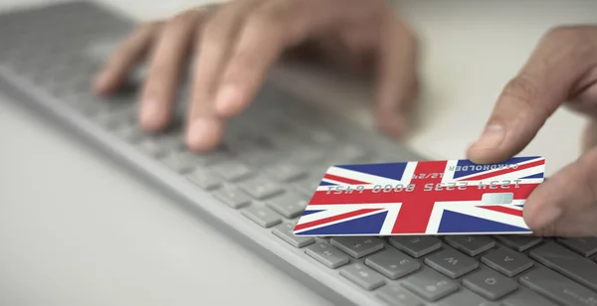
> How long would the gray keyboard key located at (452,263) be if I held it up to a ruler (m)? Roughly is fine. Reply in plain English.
In the real world, the longest dimension of the gray keyboard key located at (452,263) is about 0.02 m.
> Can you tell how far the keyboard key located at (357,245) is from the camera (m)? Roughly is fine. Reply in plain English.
From the lens, the keyboard key located at (357,245) is about 0.35 m away.
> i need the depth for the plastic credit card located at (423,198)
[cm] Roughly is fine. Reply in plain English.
The range from the camera to the plastic credit card located at (423,198) is 34 cm.
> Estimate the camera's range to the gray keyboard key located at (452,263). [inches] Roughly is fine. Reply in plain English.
The estimated depth of the gray keyboard key located at (452,263) from the camera is 14 in.
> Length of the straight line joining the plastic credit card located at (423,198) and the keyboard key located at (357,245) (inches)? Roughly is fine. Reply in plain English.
Going straight from the plastic credit card located at (423,198) to the keyboard key located at (357,245) covers 1 in.
